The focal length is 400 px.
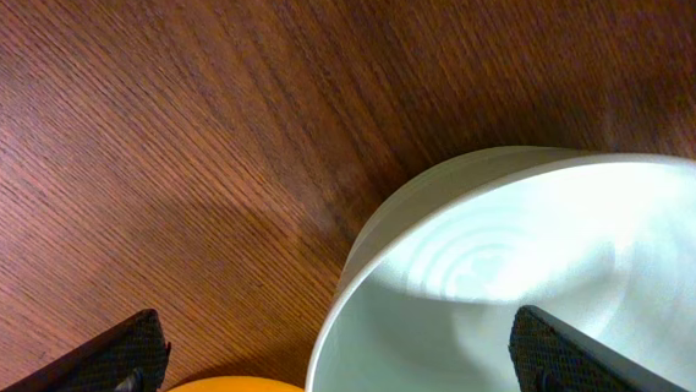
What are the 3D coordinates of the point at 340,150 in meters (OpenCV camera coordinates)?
(-0.002, -0.014, 0.117)

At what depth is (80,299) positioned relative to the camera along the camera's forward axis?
5.25 inches

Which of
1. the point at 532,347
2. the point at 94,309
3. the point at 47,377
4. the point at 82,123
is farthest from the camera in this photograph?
the point at 94,309

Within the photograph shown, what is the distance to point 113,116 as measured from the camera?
0.110m

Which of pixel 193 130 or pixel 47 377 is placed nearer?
pixel 47 377

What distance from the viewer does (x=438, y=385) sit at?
14.8 cm

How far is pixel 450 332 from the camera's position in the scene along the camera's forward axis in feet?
0.474

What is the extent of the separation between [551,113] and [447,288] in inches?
2.55

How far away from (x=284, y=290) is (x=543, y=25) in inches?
4.40

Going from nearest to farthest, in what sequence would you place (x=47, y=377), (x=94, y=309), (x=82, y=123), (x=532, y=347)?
(x=47, y=377), (x=532, y=347), (x=82, y=123), (x=94, y=309)

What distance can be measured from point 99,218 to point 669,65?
17.4 cm

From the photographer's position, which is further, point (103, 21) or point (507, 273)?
point (507, 273)

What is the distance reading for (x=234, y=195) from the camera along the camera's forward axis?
0.121m

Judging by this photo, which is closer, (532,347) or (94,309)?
(532,347)

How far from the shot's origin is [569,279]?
13.8 cm

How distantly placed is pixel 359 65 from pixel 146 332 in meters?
0.084

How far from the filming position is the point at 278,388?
0.492ft

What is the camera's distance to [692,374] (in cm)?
11.7

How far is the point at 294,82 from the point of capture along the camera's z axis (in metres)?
0.108

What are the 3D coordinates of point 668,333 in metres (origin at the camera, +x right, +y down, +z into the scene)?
(0.099, 0.042, 0.123)

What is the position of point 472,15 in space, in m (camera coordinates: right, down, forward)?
(0.033, -0.048, 0.104)

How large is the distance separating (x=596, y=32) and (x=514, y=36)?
0.023m

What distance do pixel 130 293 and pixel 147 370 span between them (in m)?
0.055
